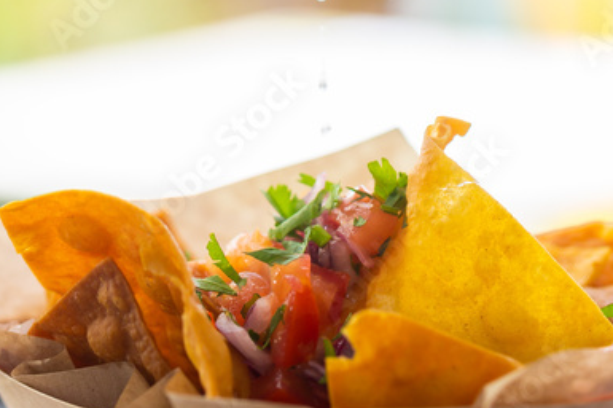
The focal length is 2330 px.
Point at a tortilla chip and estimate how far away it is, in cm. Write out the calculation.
Location: (478, 266)
Edge pixels: (408, 203), (602, 346)
Size in pixels = √((602 - 408)² + (346 - 203)²) = 241 px
True size ≈ 5.4 cm
Distance from the camera = focal length · true size / size in pixels = 2330 · 5.4 / 241 = 52.2 cm
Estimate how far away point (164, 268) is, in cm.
53.0
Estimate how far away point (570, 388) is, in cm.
48.0
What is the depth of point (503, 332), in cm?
51.5
